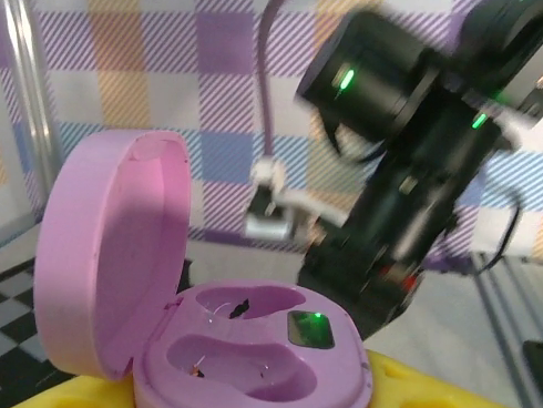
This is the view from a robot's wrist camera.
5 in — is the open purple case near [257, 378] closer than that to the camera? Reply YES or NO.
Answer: YES
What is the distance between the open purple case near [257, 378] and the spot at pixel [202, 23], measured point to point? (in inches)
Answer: 25.9 in
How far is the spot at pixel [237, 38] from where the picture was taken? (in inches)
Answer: 25.4 in
